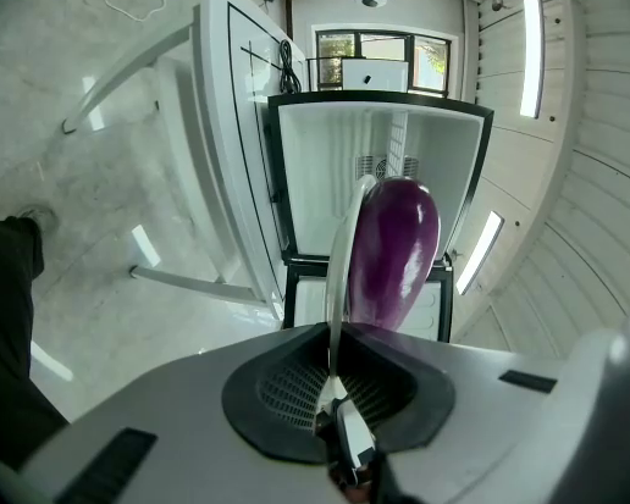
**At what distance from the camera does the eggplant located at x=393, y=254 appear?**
Maybe 9.8 centimeters.

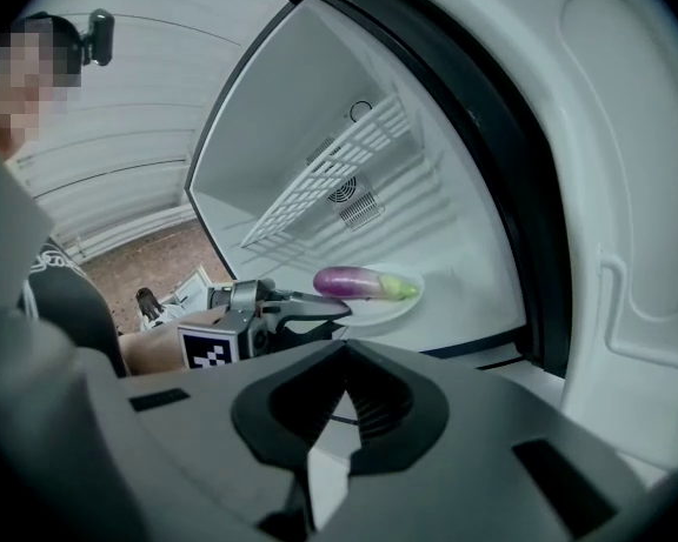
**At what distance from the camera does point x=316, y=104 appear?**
Maybe 24.0 centimeters.

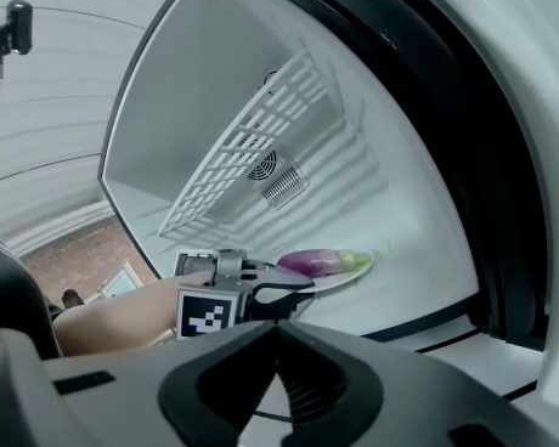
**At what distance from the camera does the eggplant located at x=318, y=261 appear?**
Maybe 27.3 centimeters.

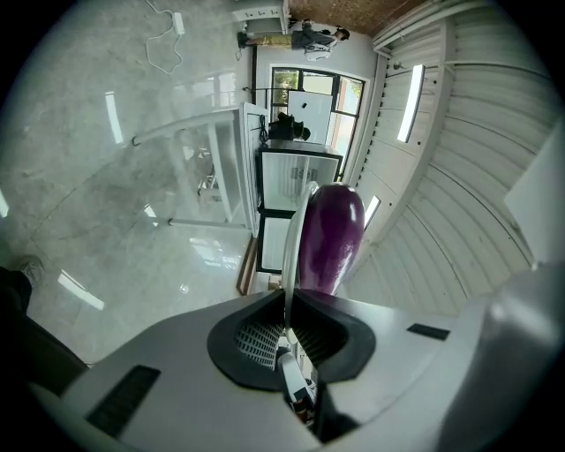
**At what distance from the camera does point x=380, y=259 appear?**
Maybe 235.3 centimeters.

